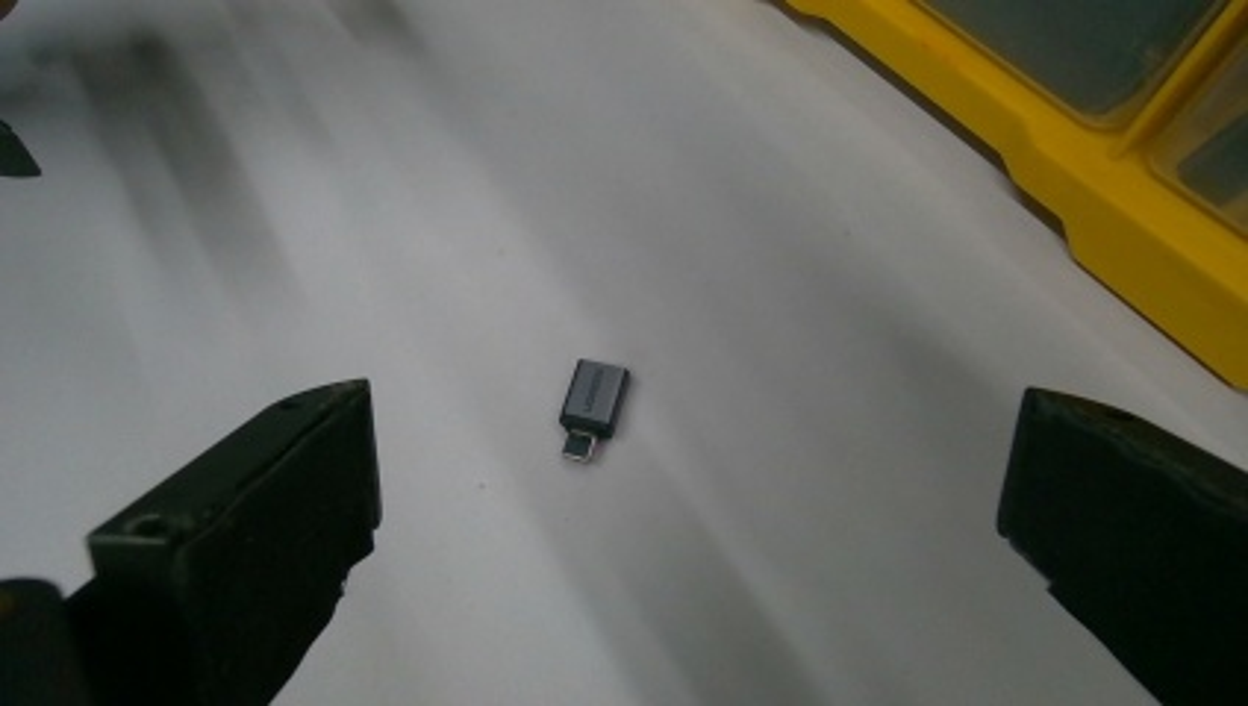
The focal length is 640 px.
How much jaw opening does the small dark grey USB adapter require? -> ~1.5 cm.
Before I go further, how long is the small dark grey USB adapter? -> ~2.6 cm.
